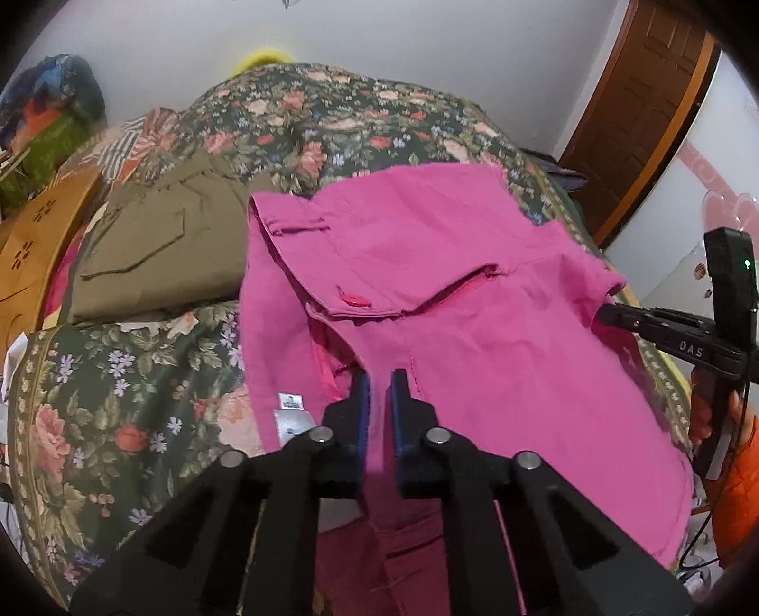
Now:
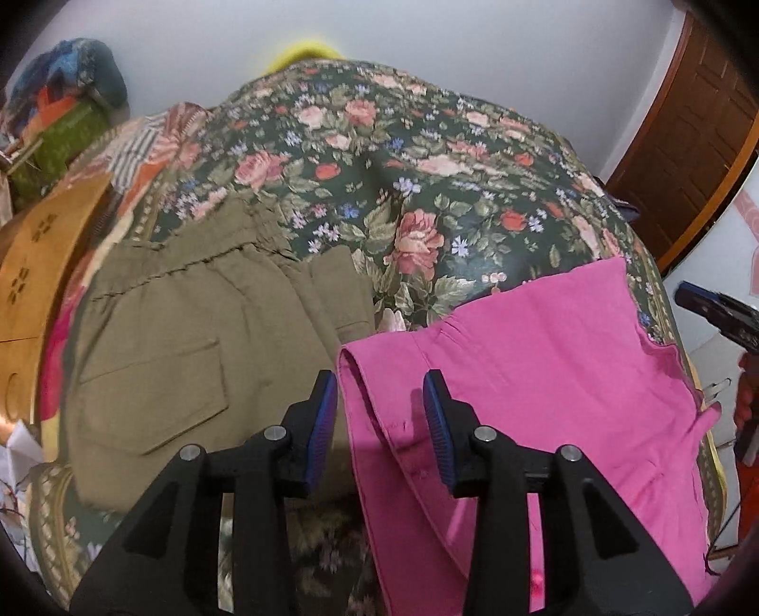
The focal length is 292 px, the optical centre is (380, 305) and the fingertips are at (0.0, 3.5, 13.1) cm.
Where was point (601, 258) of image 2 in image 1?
[468, 164]
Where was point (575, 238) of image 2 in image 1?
[438, 150]
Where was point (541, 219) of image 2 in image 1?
[405, 140]
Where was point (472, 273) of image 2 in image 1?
[346, 172]
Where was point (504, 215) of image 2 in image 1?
[372, 138]
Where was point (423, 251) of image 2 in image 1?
[310, 161]
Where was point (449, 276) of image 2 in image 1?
[330, 176]
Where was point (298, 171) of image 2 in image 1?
[244, 141]
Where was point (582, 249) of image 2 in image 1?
[445, 157]
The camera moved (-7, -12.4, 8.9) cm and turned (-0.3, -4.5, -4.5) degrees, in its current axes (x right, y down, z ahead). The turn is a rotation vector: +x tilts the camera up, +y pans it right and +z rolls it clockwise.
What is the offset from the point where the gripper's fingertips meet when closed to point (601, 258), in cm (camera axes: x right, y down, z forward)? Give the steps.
Match in image 1: (468, 164)
Lens distortion: too large to triangulate
Estimated depth ≈ 23.7 cm
Right of the camera ≈ 22.9 cm
Down from the camera ≈ -4.9 cm
From the fingertips = (right, down, depth) - fingertips = (22.9, -4.9, 23.7) - (0.0, 3.5, 13.1) = (22.9, -8.4, 10.6) cm
Between the fingers? no
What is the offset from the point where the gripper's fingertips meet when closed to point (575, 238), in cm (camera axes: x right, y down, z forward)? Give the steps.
Match in image 1: (438, 150)
Lens distortion: too large to triangulate
Estimated depth ≈ 22.3 cm
Right of the camera ≈ 18.1 cm
Down from the camera ≈ -6.3 cm
From the fingertips = (right, down, depth) - fingertips = (18.1, -6.3, 22.3) - (0.0, 3.5, 13.1) = (18.1, -9.8, 9.2) cm
Between the fingers? no
